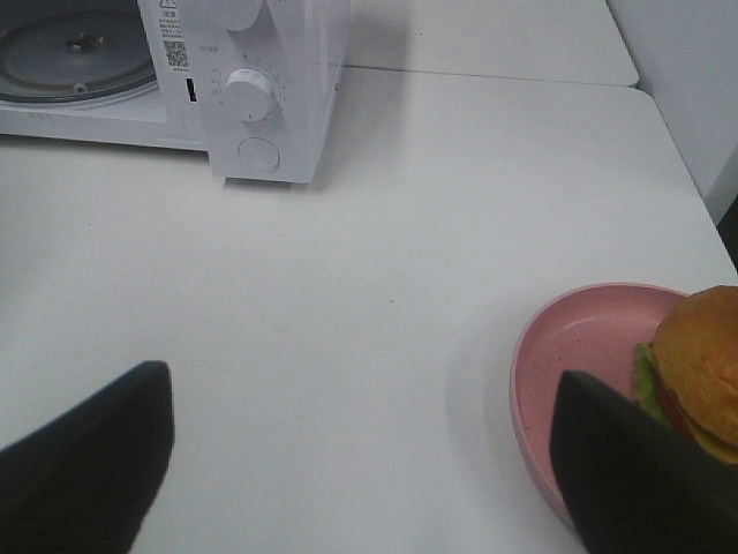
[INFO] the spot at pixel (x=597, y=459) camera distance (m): 0.112
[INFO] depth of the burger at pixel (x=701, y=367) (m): 0.298
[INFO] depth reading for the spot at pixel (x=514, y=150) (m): 0.569
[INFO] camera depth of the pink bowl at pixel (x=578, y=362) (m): 0.390
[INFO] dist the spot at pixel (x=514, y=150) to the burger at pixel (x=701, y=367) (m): 0.316
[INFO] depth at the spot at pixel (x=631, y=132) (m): 0.586
